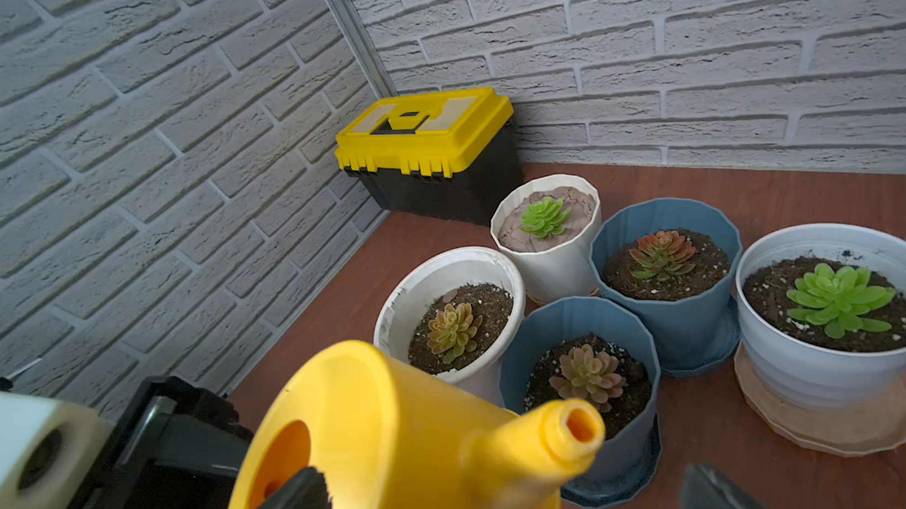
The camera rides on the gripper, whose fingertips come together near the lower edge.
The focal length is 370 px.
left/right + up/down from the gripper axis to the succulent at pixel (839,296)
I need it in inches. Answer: 10.2 inches right; 2.2 inches down
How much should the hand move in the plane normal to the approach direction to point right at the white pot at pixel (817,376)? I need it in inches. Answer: 9.4 inches right; 4.1 inches down
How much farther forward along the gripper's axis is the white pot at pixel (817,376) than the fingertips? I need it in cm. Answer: About 16.4 centimeters
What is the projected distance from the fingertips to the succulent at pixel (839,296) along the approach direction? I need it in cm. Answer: About 19.2 centimeters
